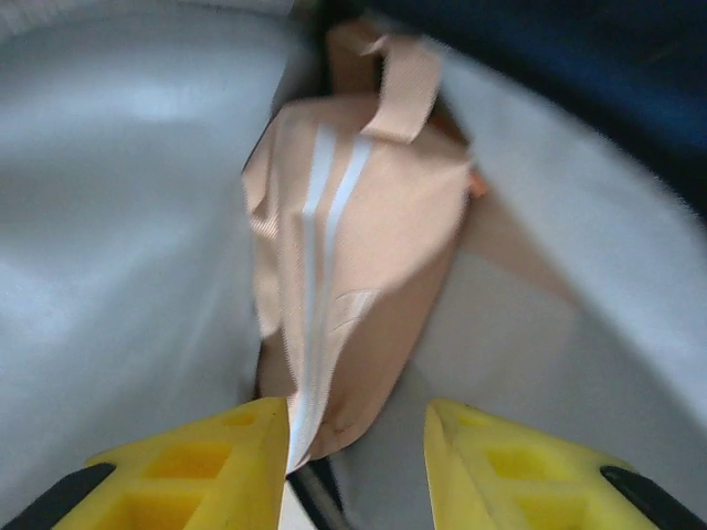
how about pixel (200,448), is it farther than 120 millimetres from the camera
No
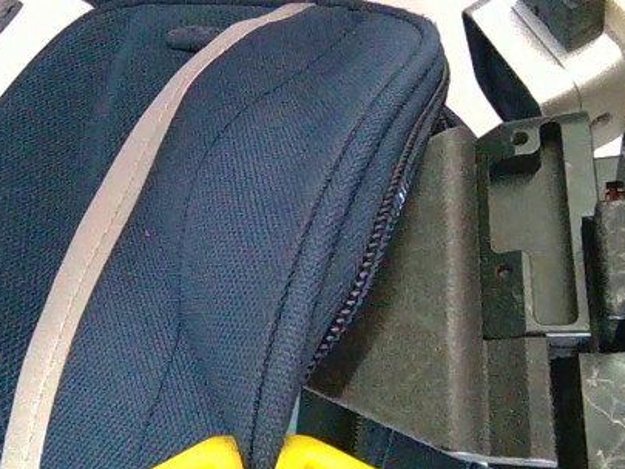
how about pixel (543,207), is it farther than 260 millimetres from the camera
No
